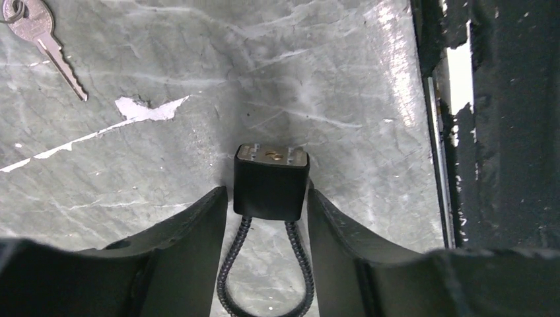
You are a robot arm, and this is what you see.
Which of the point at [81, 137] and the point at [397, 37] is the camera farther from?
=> point at [81, 137]
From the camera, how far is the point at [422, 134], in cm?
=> 13.5
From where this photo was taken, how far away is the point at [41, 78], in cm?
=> 12.7
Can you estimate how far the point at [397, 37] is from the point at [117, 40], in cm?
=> 11.7
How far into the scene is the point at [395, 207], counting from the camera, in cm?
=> 15.5
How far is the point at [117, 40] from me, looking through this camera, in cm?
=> 11.9
